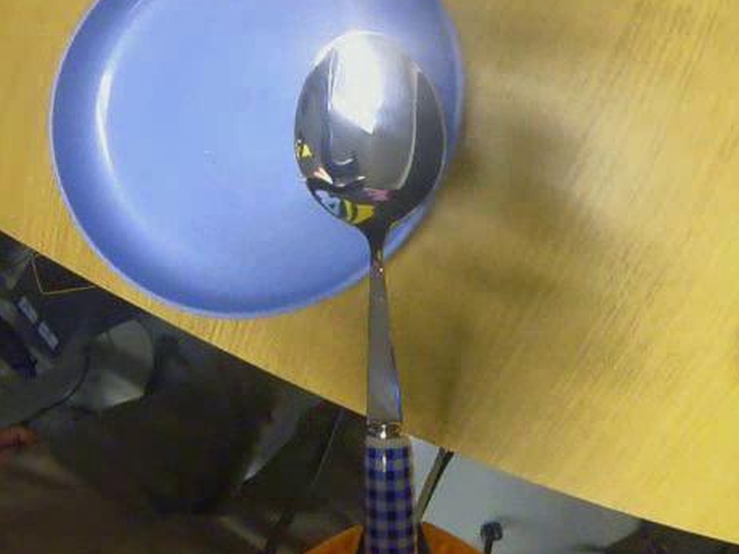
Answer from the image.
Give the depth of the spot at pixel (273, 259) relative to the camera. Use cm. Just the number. 23.5
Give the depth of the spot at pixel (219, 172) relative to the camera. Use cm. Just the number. 23.3
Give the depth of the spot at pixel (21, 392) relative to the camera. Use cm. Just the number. 105.0
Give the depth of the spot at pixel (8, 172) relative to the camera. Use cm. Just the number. 26.8
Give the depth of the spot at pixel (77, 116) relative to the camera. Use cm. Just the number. 23.1
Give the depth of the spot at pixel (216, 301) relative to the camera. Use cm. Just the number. 23.6
